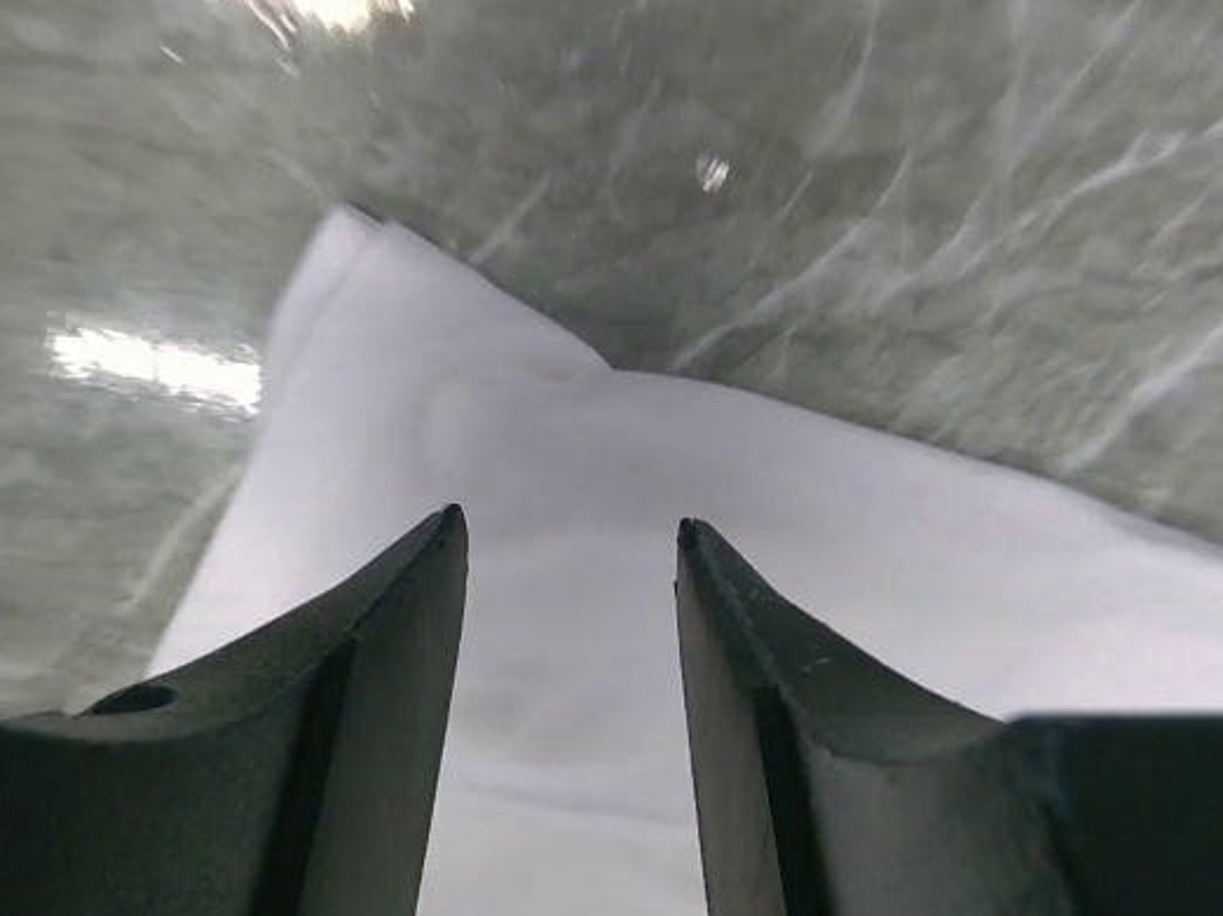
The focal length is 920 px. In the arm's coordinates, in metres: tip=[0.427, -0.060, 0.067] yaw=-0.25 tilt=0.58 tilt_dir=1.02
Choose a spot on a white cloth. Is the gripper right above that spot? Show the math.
White cloth: at (425, 392)
Going straight down, the gripper lands at: (532, 425)
Gap right in the picture ~ -0.023 m
Gap up in the picture ~ 0.009 m
Picture right, in the arm's axes = (cos(yaw), sin(yaw)) = (cos(-0.25), sin(-0.25)) = (0.969, -0.247)
Picture up, in the arm's axes = (-sin(yaw), cos(yaw)) = (0.247, 0.969)
Move = gap right * picture right + gap up * picture up = -0.023 * (0.969, -0.247) + 0.009 * (0.247, 0.969) = (-0.020, 0.014) m
Goal = tip + move = (0.427, -0.060) + (-0.020, 0.014) = (0.407, -0.046) m
Length of the move = sqrt((-0.020)**2 + 0.014**2) = 0.024 m
Lined up (within 0.02 m)? 0.024 >= 0.02, so no
